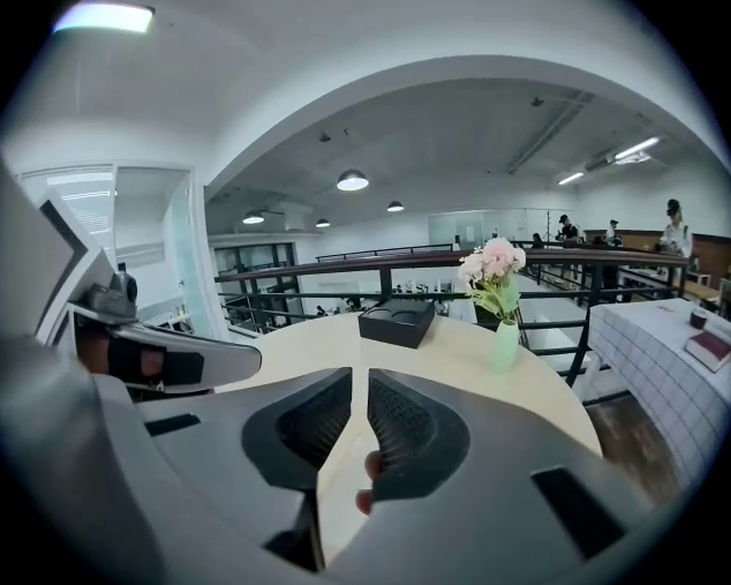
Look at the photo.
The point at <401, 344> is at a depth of 19.5 in.
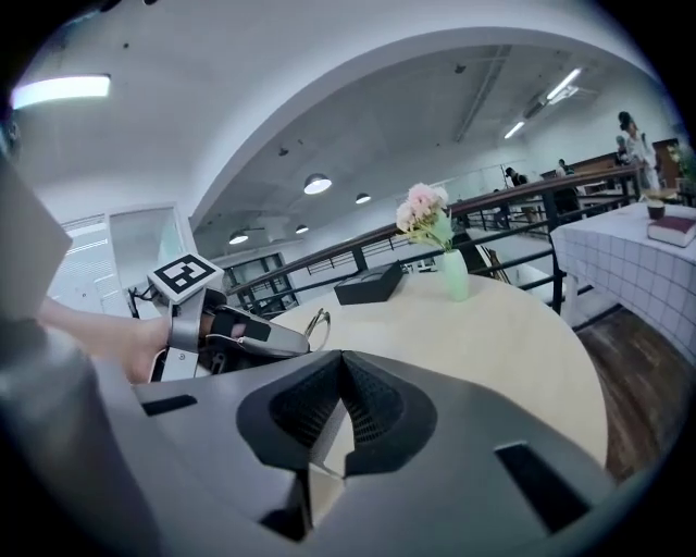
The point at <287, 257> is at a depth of 243.8 in.
